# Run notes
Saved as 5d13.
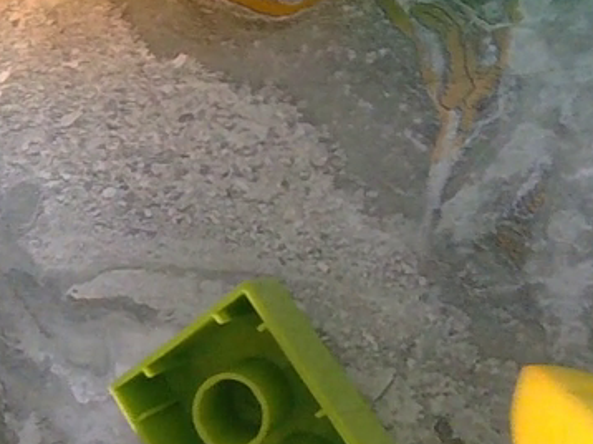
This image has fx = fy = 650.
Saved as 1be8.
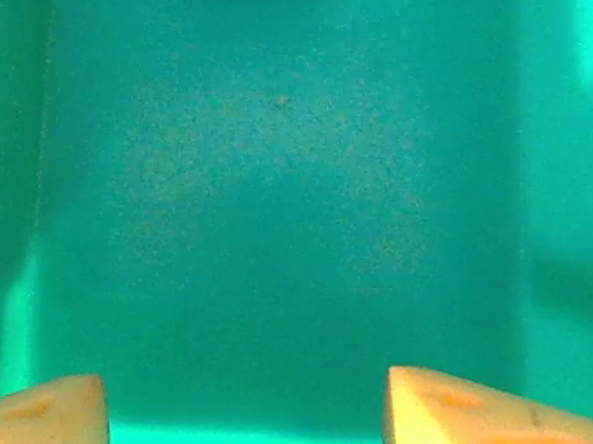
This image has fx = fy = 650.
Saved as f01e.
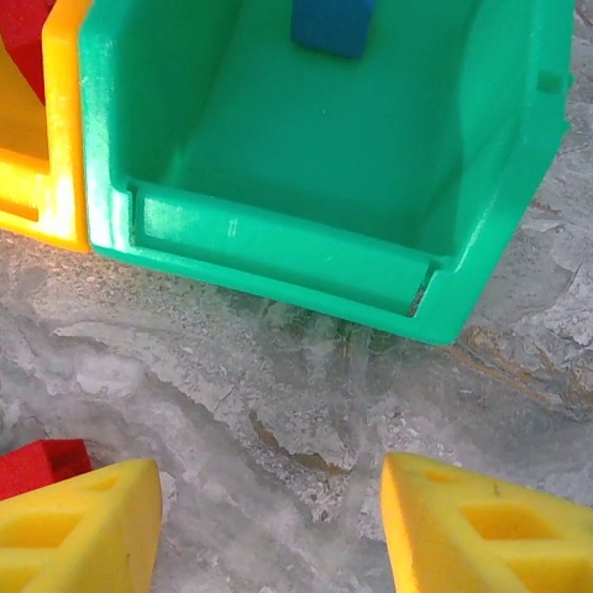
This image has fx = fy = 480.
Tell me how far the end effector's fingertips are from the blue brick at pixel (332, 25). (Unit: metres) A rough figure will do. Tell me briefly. I estimate 0.18 m.
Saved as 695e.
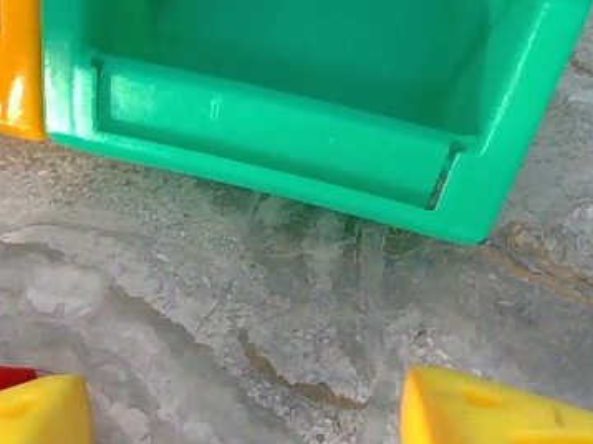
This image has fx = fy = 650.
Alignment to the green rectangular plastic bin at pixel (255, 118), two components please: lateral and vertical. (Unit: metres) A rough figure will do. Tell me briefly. Just 0.00 m right and 0.01 m up.
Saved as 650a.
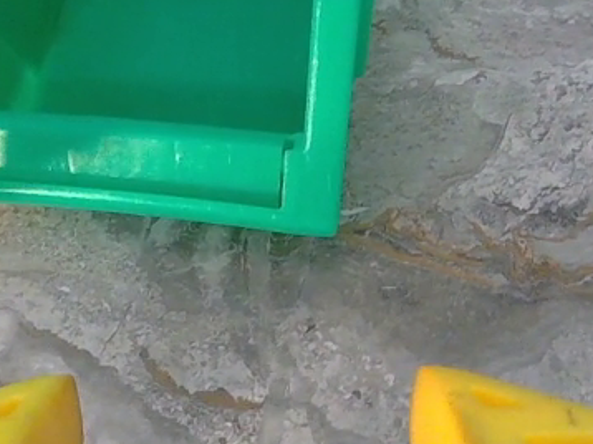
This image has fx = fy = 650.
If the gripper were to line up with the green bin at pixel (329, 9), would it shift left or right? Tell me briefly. The green bin at pixel (329, 9)? right.
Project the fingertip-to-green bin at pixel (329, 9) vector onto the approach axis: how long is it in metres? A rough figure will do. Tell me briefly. 0.07 m from the fingertips.
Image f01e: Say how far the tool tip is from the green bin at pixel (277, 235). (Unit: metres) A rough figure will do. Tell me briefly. That's about 0.07 m.
